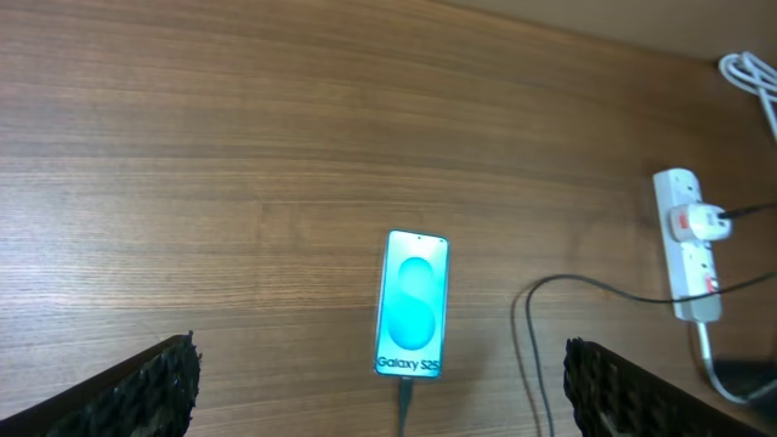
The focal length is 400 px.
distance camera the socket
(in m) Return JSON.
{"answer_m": 0.537}
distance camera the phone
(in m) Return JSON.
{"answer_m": 0.410}
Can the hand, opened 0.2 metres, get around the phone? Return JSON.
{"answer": true}
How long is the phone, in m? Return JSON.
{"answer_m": 0.144}
